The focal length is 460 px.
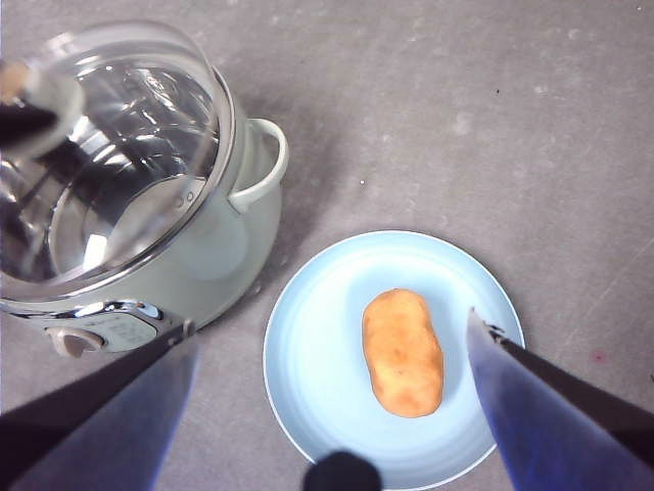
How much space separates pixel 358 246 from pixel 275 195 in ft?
0.276

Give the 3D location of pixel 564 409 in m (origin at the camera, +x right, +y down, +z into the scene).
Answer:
(0.035, 0.025, 0.070)

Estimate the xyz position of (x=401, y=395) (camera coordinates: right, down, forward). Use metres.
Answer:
(0.045, 0.104, 0.316)

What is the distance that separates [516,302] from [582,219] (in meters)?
0.096

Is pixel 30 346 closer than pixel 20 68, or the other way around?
pixel 20 68

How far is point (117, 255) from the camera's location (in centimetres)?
31.3

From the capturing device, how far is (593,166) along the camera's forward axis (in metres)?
0.417

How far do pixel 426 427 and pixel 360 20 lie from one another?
0.459 meters

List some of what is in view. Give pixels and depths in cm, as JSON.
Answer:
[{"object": "steamer", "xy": [246, 226], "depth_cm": 35.9}, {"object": "lid", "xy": [113, 143], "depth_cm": 44.0}]

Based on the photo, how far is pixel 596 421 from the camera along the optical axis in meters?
0.062

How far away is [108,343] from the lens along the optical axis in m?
0.347

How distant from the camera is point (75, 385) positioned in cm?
7.3

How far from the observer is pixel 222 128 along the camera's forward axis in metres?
0.347

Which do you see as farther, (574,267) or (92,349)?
(574,267)

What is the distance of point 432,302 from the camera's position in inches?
15.17

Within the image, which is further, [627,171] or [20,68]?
[627,171]

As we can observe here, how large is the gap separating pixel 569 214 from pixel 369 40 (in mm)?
301

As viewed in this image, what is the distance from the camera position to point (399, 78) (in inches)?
19.90
